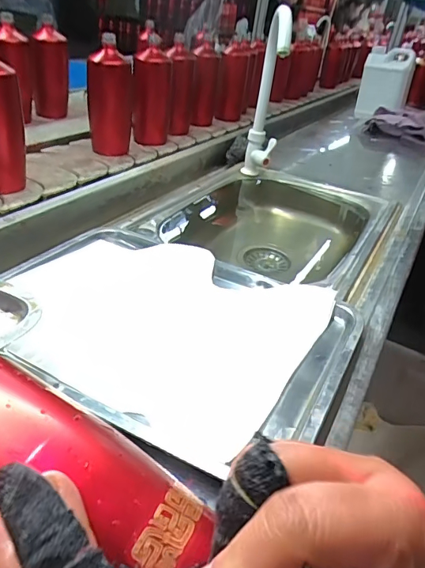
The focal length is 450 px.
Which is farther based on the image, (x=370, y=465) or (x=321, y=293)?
(x=321, y=293)

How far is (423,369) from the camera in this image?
1.167 meters

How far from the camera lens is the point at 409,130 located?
4.626ft

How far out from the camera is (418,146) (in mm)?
1469

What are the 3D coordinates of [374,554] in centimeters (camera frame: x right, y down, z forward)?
(4.9, 8.2, 13.8)

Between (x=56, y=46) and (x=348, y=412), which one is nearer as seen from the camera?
(x=348, y=412)

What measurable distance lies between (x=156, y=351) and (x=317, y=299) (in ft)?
0.726

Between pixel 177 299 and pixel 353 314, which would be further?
pixel 177 299

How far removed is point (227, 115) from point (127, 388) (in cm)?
102.7

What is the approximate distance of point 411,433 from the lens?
117.8 cm

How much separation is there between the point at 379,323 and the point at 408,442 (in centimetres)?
81.4

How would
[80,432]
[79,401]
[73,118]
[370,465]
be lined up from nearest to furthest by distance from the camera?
[370,465] < [80,432] < [79,401] < [73,118]

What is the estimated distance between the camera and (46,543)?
14.2cm

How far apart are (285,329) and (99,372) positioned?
250 mm

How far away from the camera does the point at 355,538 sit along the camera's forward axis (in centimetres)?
13.8

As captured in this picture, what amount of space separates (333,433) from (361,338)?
139mm

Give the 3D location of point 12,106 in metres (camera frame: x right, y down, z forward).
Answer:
(-0.294, -0.260, 0.663)

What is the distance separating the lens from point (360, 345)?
1.559 ft

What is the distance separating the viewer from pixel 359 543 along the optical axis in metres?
0.137

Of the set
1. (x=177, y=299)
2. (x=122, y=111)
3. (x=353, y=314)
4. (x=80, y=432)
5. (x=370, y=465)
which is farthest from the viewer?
(x=122, y=111)

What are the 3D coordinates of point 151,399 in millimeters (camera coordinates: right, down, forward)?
(-81, 152, 596)

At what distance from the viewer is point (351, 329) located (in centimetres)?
48.8

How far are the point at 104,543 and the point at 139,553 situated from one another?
15mm
